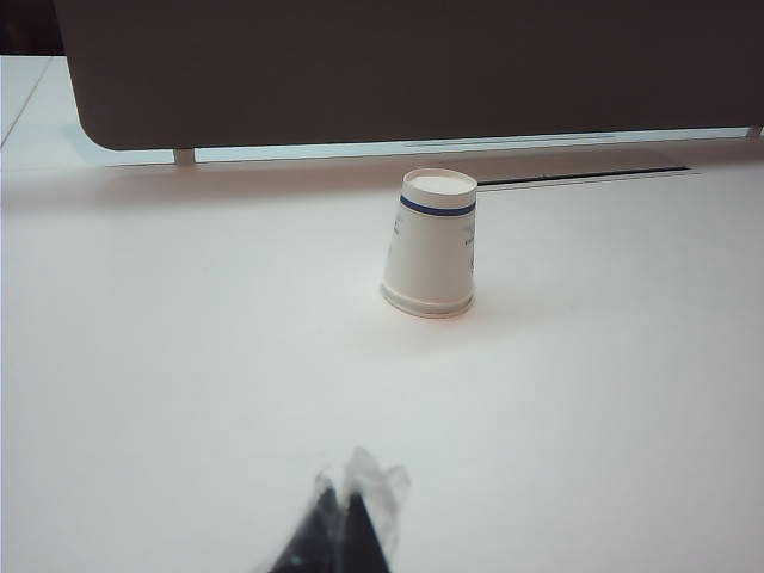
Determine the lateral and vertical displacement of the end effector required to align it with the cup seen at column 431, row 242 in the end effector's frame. right by 3.5 cm / down by 8.0 cm
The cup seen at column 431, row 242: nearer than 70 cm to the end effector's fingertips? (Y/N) Y
